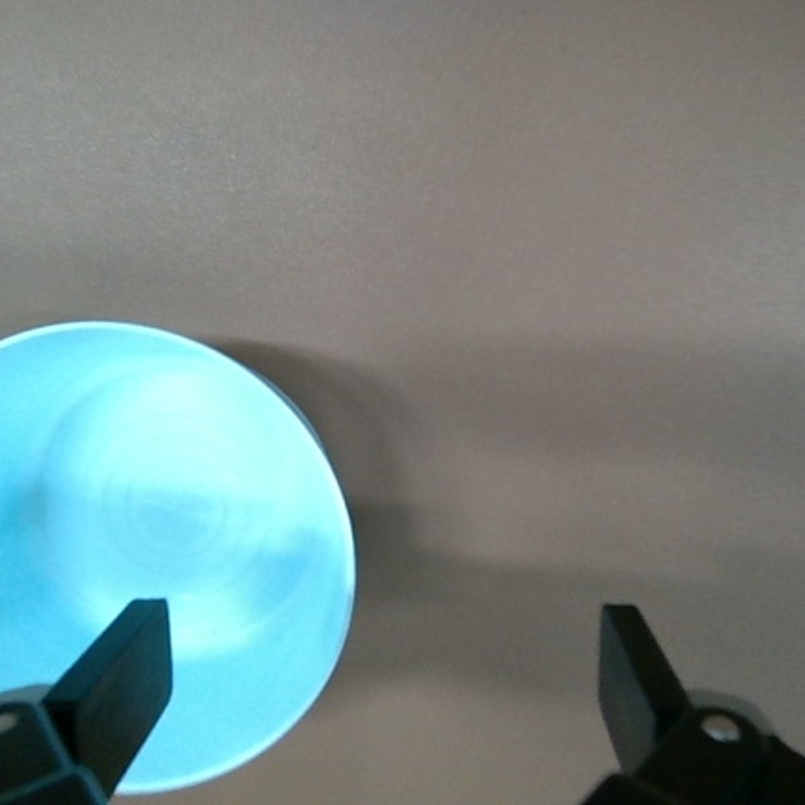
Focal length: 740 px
**The gripper must shift which way to line up with the blue bowl @ (97, 521), left or right?**
Left

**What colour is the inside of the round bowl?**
The inside of the bowl is light blue.

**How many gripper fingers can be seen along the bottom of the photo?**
Two gripper fingers can be seen.

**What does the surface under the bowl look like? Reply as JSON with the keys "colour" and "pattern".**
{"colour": "greyish brown", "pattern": "plain"}

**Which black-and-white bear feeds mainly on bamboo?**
The giant panda

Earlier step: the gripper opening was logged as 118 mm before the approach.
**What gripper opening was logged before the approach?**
The gripper opening was logged as 118 mm.

